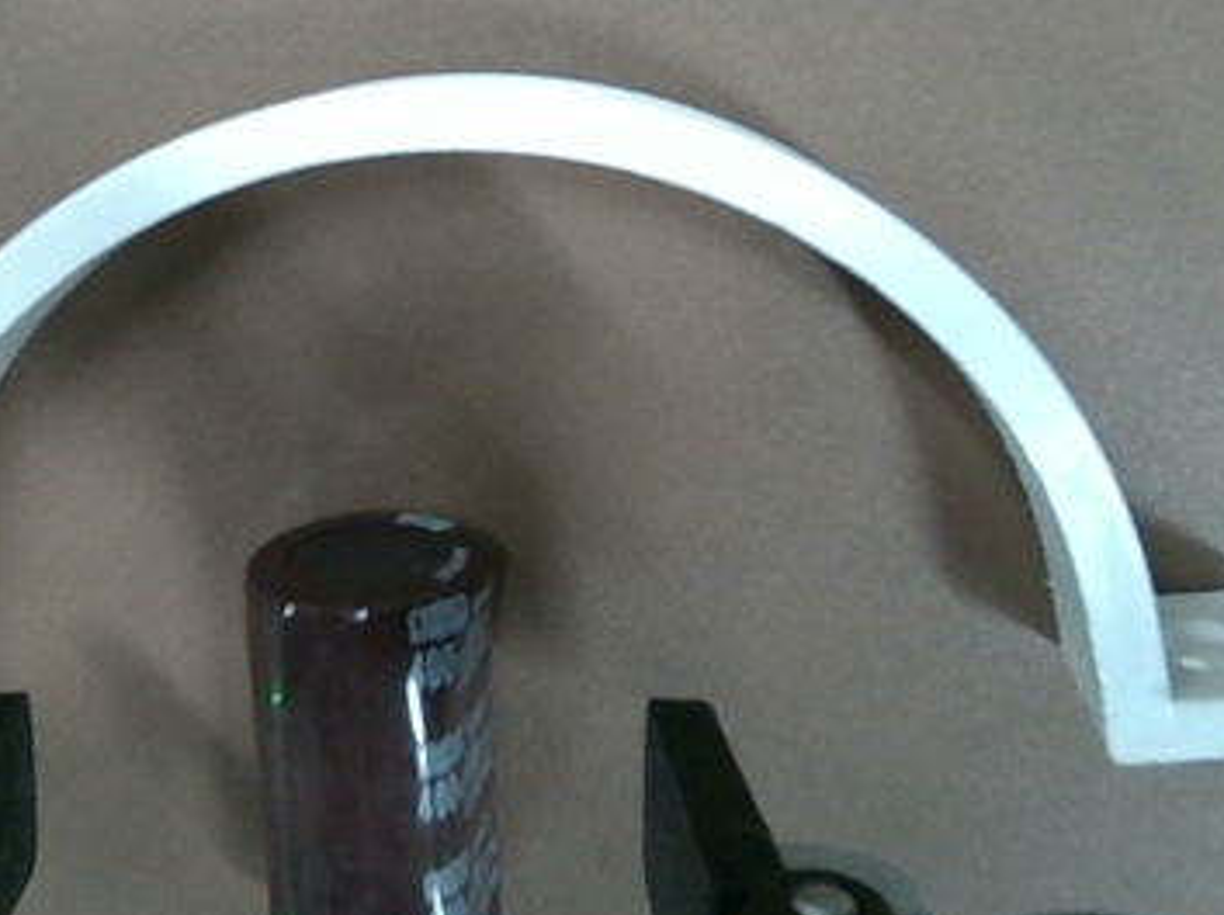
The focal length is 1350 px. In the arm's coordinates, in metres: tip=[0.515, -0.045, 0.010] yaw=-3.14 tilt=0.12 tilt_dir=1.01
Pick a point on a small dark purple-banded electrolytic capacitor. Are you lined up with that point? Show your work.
Small dark purple-banded electrolytic capacitor: at (365, 604)
Where the gripper would land: (335, 796)
Error right in the image ≈ 0.005 m
Error up in the image ≈ 0.029 m
Image right, in the arm's axes = (cos(yaw), sin(yaw)) = (cos(-3.14), sin(-3.14)) = (-1.000, -0.002)
Image up, in the arm's axes = (-sin(yaw), cos(yaw)) = (0.002, -1.000)
Move = error right * image right + error up * image up = 0.005 * (-1.000, -0.002) + 0.029 * (0.002, -1.000) = (-0.005, -0.029) m
Goal = tip + move = (0.515, -0.045) + (-0.005, -0.029) = (0.510, -0.074) m
Length of the move = sqrt((-0.005)^2 + (-0.029)^2) = 0.029 m
Lined up (within 0.02 m)? 0.029 >= 0.02, so no
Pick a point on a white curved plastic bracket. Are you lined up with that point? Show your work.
White curved plastic bracket: at (1208, 674)
Where the gripper would land: (335, 796)
Error right in the image ≈ 0.100 m
Error up in the image ≈ 0.019 m
Image right, in the arm's axes = (cos(yaw), sin(yaw)) = (cos(-3.14), sin(-3.14)) = (-1.000, -0.002)
Image up, in the arm's axes = (-sin(yaw), cos(yaw)) = (0.002, -1.000)
Move = error right * image right + error up * image up = 0.100 * (-1.000, -0.002) + 0.019 * (0.002, -1.000) = (-0.100, -0.019) m
Goal = tip + move = (0.515, -0.045) + (-0.100, -0.019) = (0.415, -0.064) m
Length of the move = sqrt((-0.100)^2 + (-0.019)^2) = 0.102 m
Lined up (within 0.02 m)? 0.102 >= 0.02, so no
